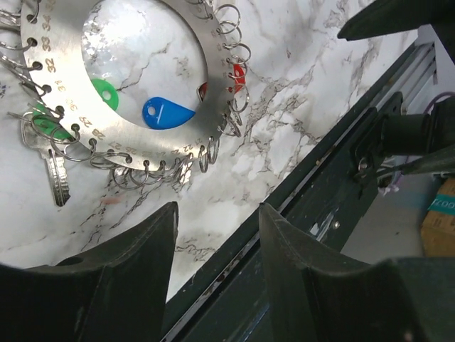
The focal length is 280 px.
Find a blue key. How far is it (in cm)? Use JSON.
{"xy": [161, 114], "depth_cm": 19.3}
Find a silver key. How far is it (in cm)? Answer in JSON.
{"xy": [33, 140], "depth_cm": 14.7}
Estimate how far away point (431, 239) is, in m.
0.63
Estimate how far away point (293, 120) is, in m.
0.30
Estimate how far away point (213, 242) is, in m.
0.24
